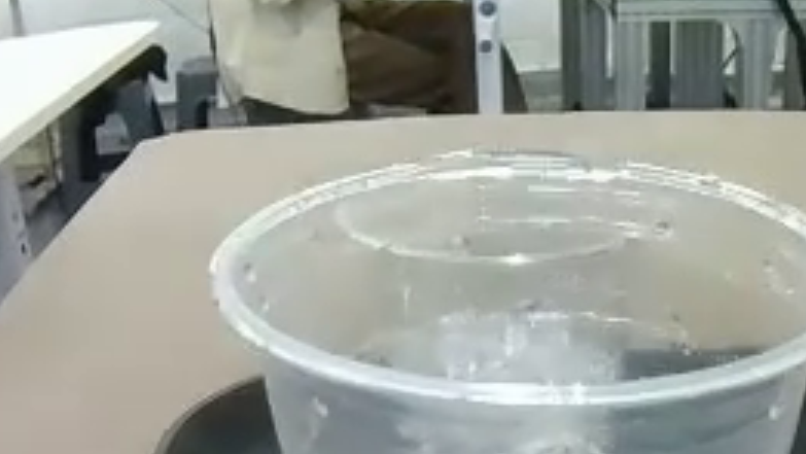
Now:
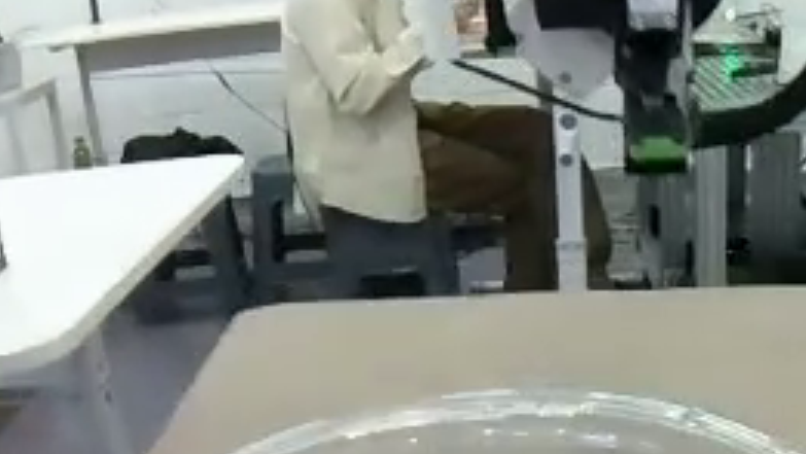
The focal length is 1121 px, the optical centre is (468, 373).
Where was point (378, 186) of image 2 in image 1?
[300, 78]
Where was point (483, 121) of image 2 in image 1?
[406, 15]
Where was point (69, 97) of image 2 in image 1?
out of view
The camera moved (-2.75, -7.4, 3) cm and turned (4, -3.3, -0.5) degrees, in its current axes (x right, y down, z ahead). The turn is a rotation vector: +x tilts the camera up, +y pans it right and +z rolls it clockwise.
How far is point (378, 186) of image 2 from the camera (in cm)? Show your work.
Same point in image 1: (300, 78)
Lens distortion: too large to triangulate
Estimated depth: about 234.2 cm
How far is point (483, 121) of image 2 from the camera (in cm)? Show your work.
Same point in image 1: (406, 15)
Lens distortion: too large to triangulate
Estimated depth: about 242.6 cm
